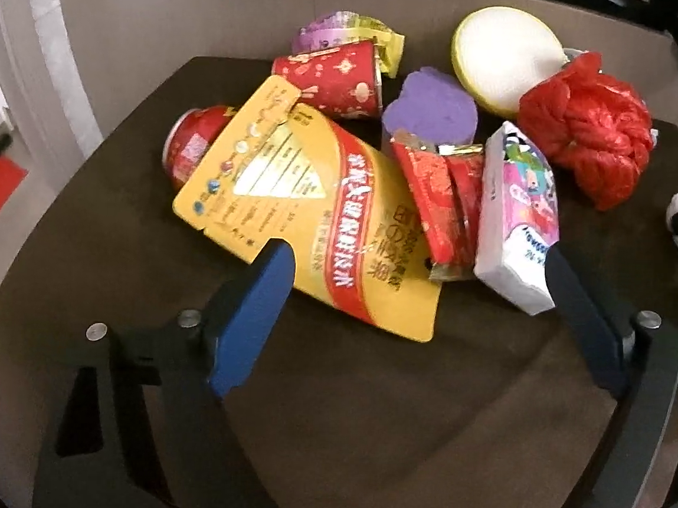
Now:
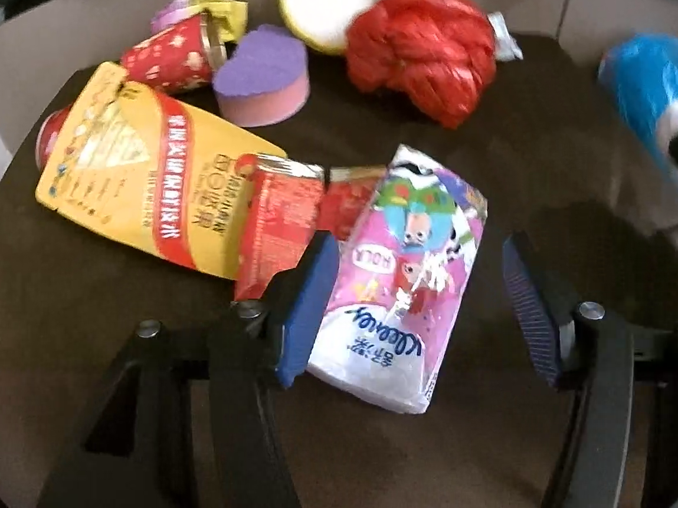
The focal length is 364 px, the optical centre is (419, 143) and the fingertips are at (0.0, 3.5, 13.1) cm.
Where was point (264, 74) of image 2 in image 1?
[436, 123]
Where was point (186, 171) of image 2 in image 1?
[364, 217]
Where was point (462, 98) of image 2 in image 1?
[622, 186]
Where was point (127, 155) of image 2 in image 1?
[299, 187]
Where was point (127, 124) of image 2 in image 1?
[300, 153]
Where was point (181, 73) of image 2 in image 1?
[344, 100]
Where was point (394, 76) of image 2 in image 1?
[563, 154]
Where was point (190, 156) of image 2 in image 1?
[370, 202]
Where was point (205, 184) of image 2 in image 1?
[384, 235]
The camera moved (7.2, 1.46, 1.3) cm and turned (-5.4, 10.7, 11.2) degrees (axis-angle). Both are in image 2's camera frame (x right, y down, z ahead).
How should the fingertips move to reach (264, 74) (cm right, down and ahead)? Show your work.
Same point in image 1: (436, 123)
Lens distortion: too large to triangulate
Depth by eye ~ 23.9 cm
Right of the camera ~ -11.0 cm
Down from the camera ~ -4.9 cm
From the fingertips = (right, down, depth) - fingertips = (-11.0, -4.9, 23.9) - (0.0, 3.5, 13.1) = (-11.0, -8.4, 10.8) cm
Would closing now pinch that exact spot? no
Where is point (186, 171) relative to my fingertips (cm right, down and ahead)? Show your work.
Same point in image 1: (364, 217)
Lens distortion: too large to triangulate
Depth by eye ~ 17.1 cm
Right of the camera ~ -12.9 cm
Down from the camera ~ 1.6 cm
From the fingertips = (right, down, depth) - fingertips = (-12.9, 1.6, 17.1) - (0.0, 3.5, 13.1) = (-12.9, -1.9, 4.0) cm
Would closing now pinch that exact spot? no
